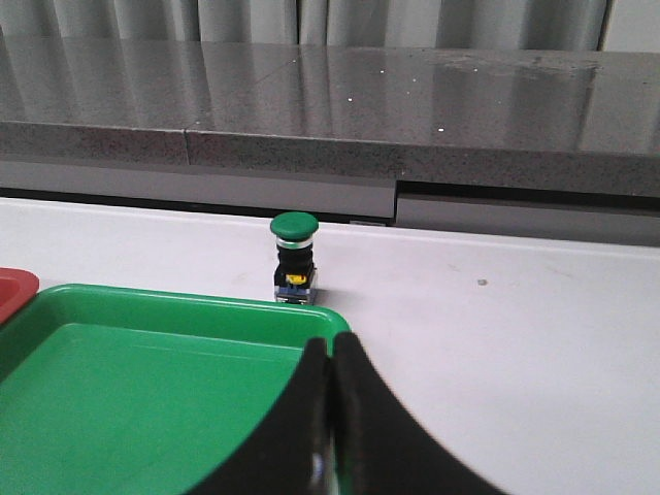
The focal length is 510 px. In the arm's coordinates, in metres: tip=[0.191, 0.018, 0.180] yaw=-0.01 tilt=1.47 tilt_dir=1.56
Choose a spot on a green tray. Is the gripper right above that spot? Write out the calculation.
Green tray: at (156, 392)
Going straight down, the gripper lands: below the image
Error right in the image ≈ -0.119 m
Error up in the image ≈ 0.169 m
Image right, in the arm's axes = (cos(yaw), sin(yaw)) = (cos(-0.01), sin(-0.01)) = (1.000, -0.010)
Image up, in the arm's axes = (-sin(yaw), cos(yaw)) = (0.010, 1.000)
Move = error right × image right + error up × image up = -0.119 × (1.000, -0.010) + 0.169 × (0.010, 1.000) = (-0.117, 0.170) m
Goal = tip + move = (0.191, 0.018) + (-0.117, 0.170) = (0.074, 0.188) m
Length of the move = √((-0.117)² + 0.170²) = 0.206 m
Lined up (within 0.02 m)? 0.206 ≥ 0.02, so no
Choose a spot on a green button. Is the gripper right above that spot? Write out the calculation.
Green button: at (294, 257)
Going straight down, the gripper lands: below the image
Error right in the image ≈ -0.030 m
Error up in the image ≈ 0.258 m
Image right, in the arm's axes = (cos(yaw), sin(yaw)) = (cos(-0.01), sin(-0.01)) = (1.000, -0.010)
Image up, in the arm's axes = (-sin(yaw), cos(yaw)) = (0.010, 1.000)
Move = error right × image right + error up × image up = -0.030 × (1.000, -0.010) + 0.258 × (0.010, 1.000) = (-0.027, 0.258) m
Goal = tip + move = (0.191, 0.018) + (-0.027, 0.258) = (0.164, 0.276) m
Length of the move = √((-0.027)² + 0.258²) = 0.259 m
Lined up (within 0.02 m)? 0.259 ≥ 0.02, so no
